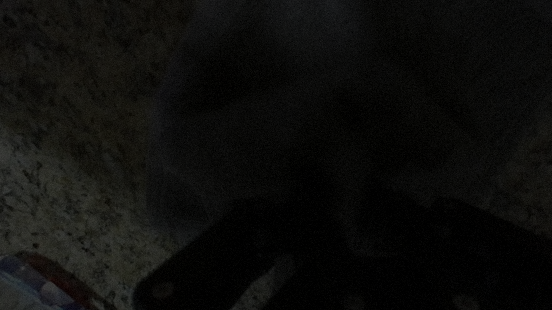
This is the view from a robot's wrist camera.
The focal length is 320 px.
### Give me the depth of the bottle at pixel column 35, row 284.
23.7cm

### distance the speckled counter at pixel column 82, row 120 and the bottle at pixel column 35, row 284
13.1cm

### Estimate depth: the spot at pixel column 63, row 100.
21.5cm

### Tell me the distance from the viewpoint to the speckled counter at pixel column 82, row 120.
21.8cm

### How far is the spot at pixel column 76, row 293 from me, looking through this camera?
25.4cm

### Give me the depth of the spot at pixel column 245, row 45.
17.0cm

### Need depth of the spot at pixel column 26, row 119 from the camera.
22.1cm

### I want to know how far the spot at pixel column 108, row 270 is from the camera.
24.7cm

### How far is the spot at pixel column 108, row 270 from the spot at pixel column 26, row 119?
12.5cm

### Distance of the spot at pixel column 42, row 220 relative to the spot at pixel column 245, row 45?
20.7cm

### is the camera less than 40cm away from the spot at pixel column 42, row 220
yes

